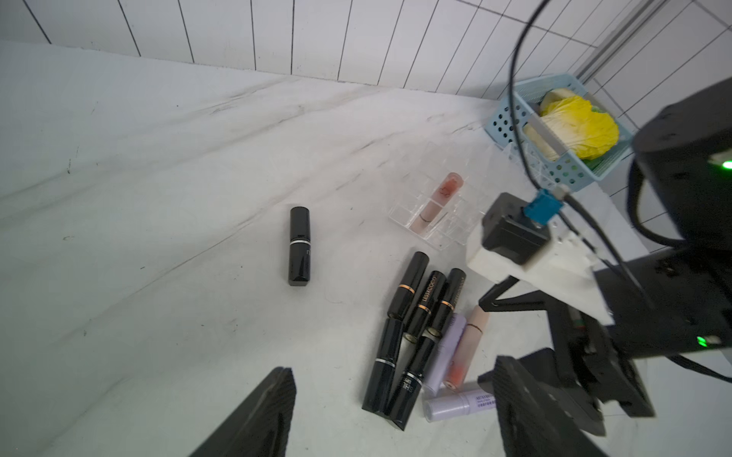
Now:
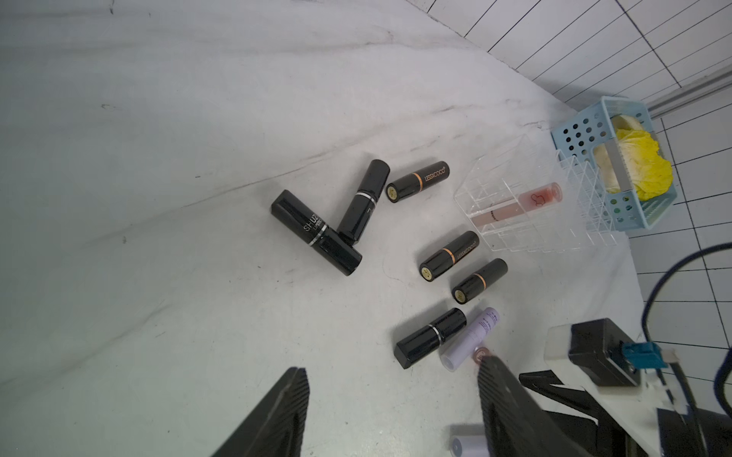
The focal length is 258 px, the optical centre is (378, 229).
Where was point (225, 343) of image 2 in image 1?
[177, 397]
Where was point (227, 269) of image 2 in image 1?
[174, 334]
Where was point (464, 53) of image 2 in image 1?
[376, 96]
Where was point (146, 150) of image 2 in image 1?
[99, 260]
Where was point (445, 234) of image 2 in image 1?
[386, 250]
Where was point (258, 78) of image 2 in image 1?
[187, 178]
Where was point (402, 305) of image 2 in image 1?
[350, 325]
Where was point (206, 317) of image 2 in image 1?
[157, 379]
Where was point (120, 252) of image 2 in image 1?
[81, 343]
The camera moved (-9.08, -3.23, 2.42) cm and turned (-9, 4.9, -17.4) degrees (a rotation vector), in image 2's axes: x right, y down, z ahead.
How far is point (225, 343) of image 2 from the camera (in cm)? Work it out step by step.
Match in image 1: (177, 397)
Lens distortion: small, but non-square pixels can throw off triangulation
Estimated depth ≈ 16.1 cm
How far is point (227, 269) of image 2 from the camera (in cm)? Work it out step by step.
Match in image 1: (174, 334)
Lens distortion: small
Corrected for the turn = (174, 334) rotated by (9, -4.9, 17.4) degrees = (126, 225)
Parallax in x = 126 - 227 = -101 px
Pixels from centre = 126 - 378 = -252 px
Depth = (focal length · move right - pixels from centre · move ahead) / parallax = (258 · (-9.08) - (-252) · 2.42) / (-101) = (-2342.64 - (-609.84)) / (-101) = -1732.8 / (-101) = 17.2 cm
